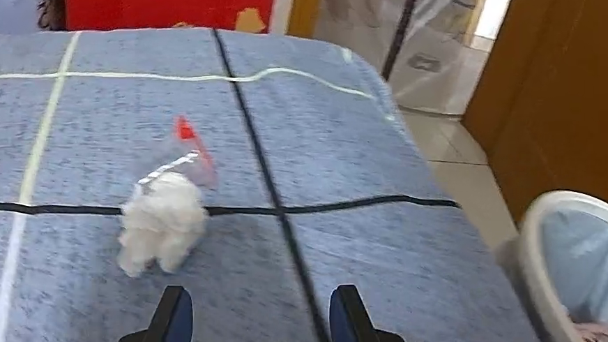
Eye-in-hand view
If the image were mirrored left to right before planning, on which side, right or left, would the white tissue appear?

right

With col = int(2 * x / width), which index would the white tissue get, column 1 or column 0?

column 0

